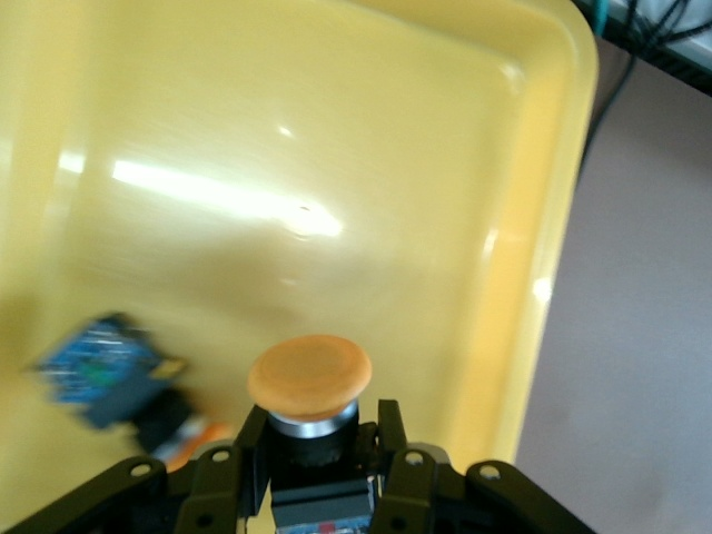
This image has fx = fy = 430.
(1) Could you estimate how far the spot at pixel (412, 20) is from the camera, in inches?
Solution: I'd estimate 8.9 inches.
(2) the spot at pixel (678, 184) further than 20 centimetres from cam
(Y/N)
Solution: Y.
